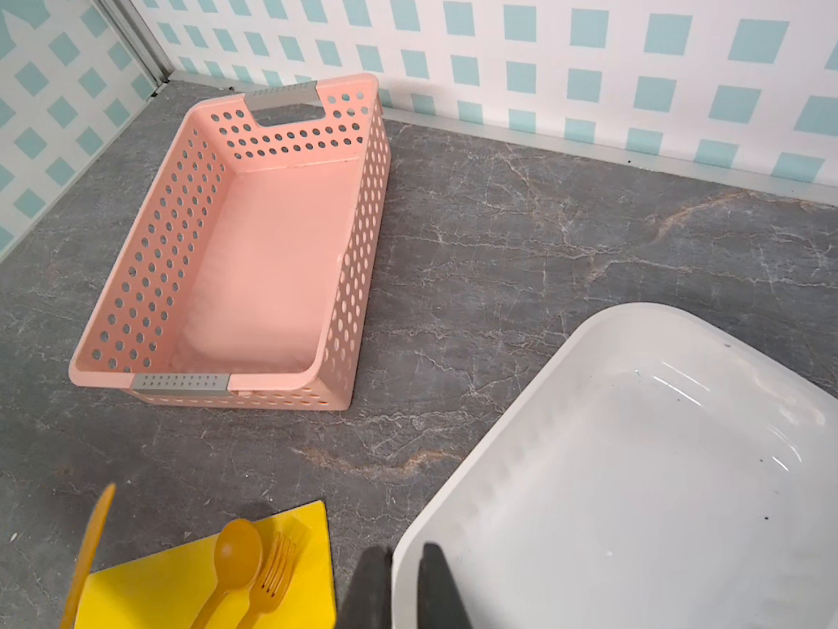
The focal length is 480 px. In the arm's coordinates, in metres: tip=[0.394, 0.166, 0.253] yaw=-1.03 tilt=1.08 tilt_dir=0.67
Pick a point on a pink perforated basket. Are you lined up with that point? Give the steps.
Pink perforated basket: pixel (144, 255)
Going straight down, the gripper lands at: (488, 627)
Error right in the picture ≈ -0.274 m
Error up in the picture ≈ 0.271 m
Picture right, in the arm's axes = (cos(yaw), sin(yaw)) = (cos(-1.03), sin(-1.03)) = (0.515, -0.857)
Picture up, in the arm's axes = (-sin(yaw), cos(yaw)) = (0.857, 0.515)
Move = error right × picture right + error up × picture up = -0.274 × (0.515, -0.857) + 0.271 × (0.857, 0.515) = (0.091, 0.374) m
Goal = tip + move = (0.394, 0.166) + (0.091, 0.374) = (0.485, 0.540) m
Distance to move = √(0.091² + 0.374²) = 0.385 m
Lined up (within 0.02 m)? 0.385 ≥ 0.02, so no
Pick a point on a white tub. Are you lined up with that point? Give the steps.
White tub: pixel (471, 491)
Going straight down, the gripper lands at: (488, 627)
Error right in the picture ≈ 0.001 m
Error up in the picture ≈ 0.064 m
Picture right, in the arm's axes = (cos(yaw), sin(yaw)) = (cos(-1.03), sin(-1.03)) = (0.515, -0.857)
Picture up, in the arm's axes = (-sin(yaw), cos(yaw)) = (0.857, 0.515)
Move = error right × picture right + error up × picture up = 0.001 × (0.515, -0.857) + 0.064 × (0.857, 0.515) = (0.055, 0.032) m
Goal = tip + move = (0.394, 0.166) + (0.055, 0.032) = (0.449, 0.198) m
Distance to move = √(0.055² + 0.032²) = 0.064 m
Lined up (within 0.02 m)? 0.064 ≥ 0.02, so no
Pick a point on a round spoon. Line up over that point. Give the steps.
Round spoon: pixel (239, 558)
Going straight down, the gripper lands at: (488, 627)
Error right in the picture ≈ -0.167 m
Error up in the picture ≈ 0.041 m
Picture right, in the arm's axes = (cos(yaw), sin(yaw)) = (cos(-1.03), sin(-1.03)) = (0.515, -0.857)
Picture up, in the arm's axes = (-sin(yaw), cos(yaw)) = (0.857, 0.515)
Move = error right × picture right + error up × picture up = -0.167 × (0.515, -0.857) + 0.041 × (0.857, 0.515) = (-0.051, 0.164) m
Goal = tip + move = (0.394, 0.166) + (-0.051, 0.164) = (0.343, 0.330) m
Distance to move = √((-0.051)² + 0.164²) = 0.172 m
Lined up already (within 0.02 m)? 0.172 ≥ 0.02, so no
